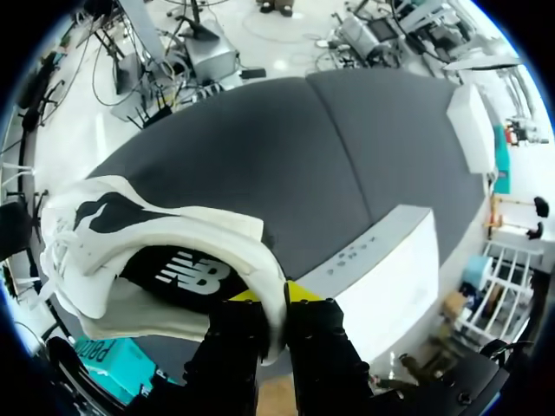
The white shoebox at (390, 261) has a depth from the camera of 26.6 centimeters.
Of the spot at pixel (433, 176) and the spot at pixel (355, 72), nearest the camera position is the spot at pixel (355, 72).
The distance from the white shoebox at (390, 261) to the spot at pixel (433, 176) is 36.2 centimeters.
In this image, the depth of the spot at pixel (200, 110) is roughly 28.2 centimeters.
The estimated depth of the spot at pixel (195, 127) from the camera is 28.3 centimeters.
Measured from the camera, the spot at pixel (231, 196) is 30.8 centimeters away.
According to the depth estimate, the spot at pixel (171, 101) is 78.8 centimeters from the camera.
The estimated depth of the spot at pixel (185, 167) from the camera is 28.7 centimeters.
